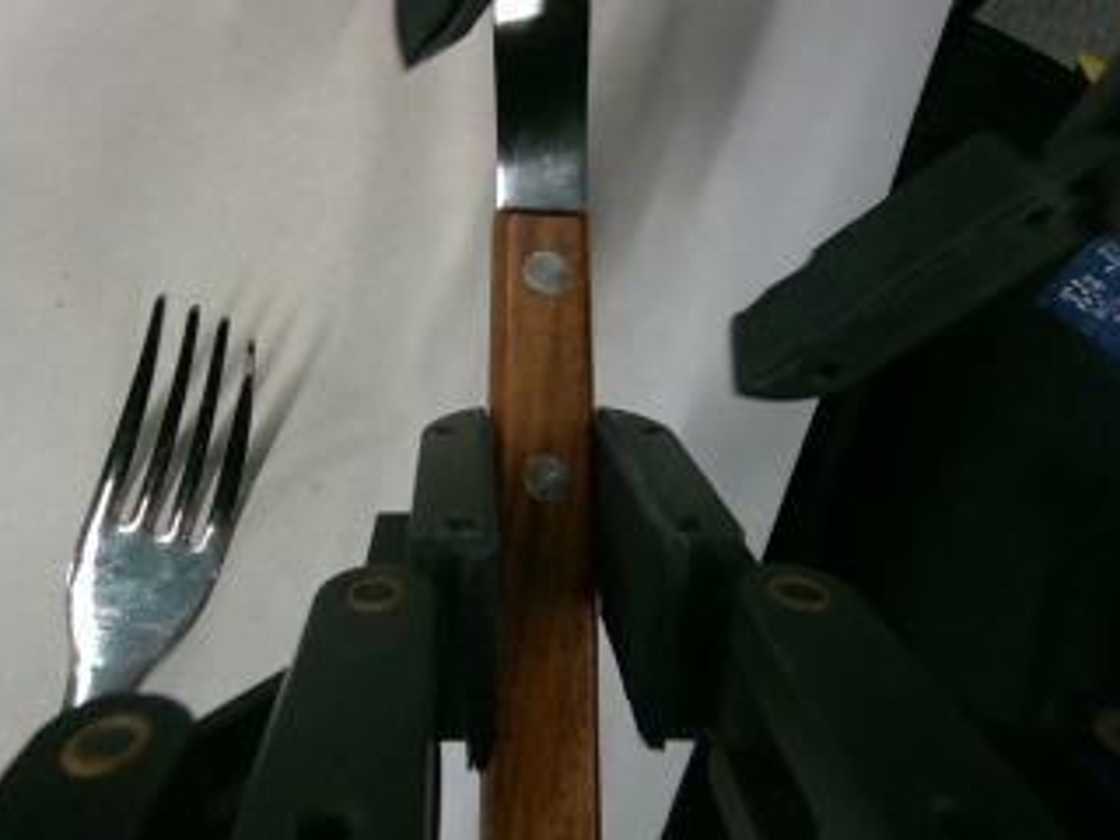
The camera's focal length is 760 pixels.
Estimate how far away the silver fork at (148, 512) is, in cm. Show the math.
Real size ≈ 2.4 cm
Endpoints: (97, 496), (230, 539)
Apparent size = sqrt((230 - 97)^2 + (539 - 496)^2) = 140 px
Distance = focal length * real size / apparent size = 760 * 2.4 / 140 = 13.0 cm
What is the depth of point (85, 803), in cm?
4.8
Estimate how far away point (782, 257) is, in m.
0.16
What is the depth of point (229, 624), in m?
0.14
